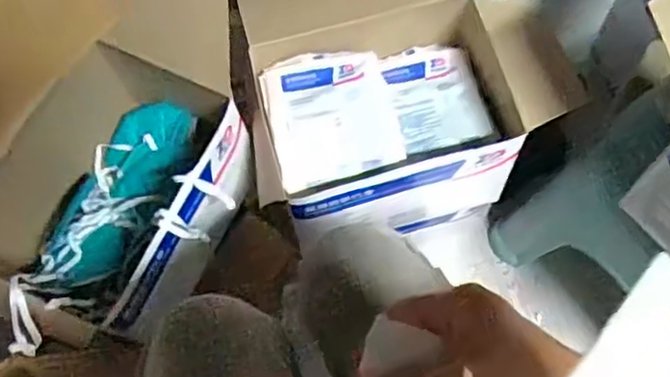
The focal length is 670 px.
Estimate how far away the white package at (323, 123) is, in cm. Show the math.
Endpoints: (309, 53), (346, 178)
True size ~ 14.8 cm
Apparent size = sqrt((346 - 309)**2 + (178 - 53)**2) = 130 px
Distance = focal length * true size / apparent size = 670 * 14.8 / 130 = 76.3 cm
